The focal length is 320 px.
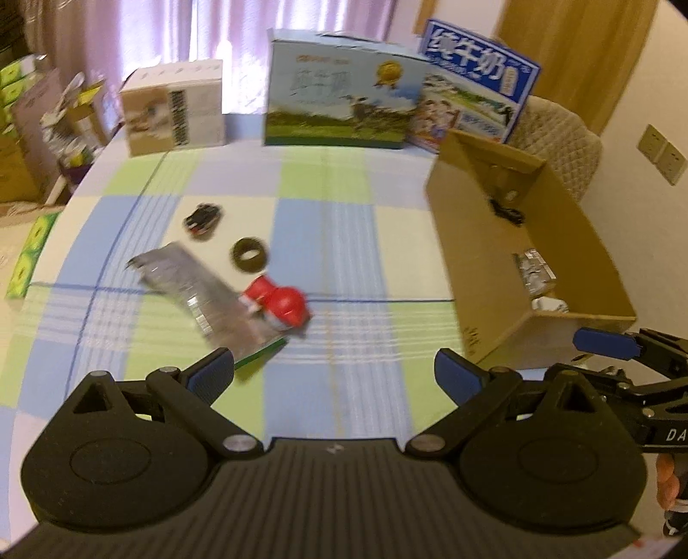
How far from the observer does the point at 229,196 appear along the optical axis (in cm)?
44.3

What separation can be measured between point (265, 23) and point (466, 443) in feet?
4.943

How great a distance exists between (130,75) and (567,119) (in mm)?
992

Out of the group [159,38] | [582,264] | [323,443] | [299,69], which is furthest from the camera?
[159,38]

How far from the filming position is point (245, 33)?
1.049 meters

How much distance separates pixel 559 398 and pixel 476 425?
29 mm

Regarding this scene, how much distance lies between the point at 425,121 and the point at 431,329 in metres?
0.445

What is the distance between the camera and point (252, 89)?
1276mm

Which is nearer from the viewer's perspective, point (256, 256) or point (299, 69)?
point (256, 256)

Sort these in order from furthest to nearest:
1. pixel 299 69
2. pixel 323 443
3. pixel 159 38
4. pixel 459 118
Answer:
pixel 159 38
pixel 459 118
pixel 299 69
pixel 323 443

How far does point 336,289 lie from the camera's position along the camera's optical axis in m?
0.380

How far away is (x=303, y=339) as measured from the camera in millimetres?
333

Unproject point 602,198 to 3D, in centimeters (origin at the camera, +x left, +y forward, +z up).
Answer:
(-81.0, 70.3, 23.3)

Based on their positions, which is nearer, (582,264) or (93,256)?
(93,256)

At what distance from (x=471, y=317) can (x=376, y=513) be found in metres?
0.339

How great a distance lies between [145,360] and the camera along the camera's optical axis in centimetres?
28.0

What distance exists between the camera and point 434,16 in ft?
2.258

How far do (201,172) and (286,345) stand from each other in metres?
0.320

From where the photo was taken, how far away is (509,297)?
274 mm

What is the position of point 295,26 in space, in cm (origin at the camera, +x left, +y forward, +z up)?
(17.3, 106.8, 106.4)

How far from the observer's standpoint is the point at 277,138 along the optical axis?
52.8cm

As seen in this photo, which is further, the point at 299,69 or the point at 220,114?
the point at 220,114

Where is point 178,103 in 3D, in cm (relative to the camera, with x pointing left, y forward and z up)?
(25.3, 42.0, 27.6)
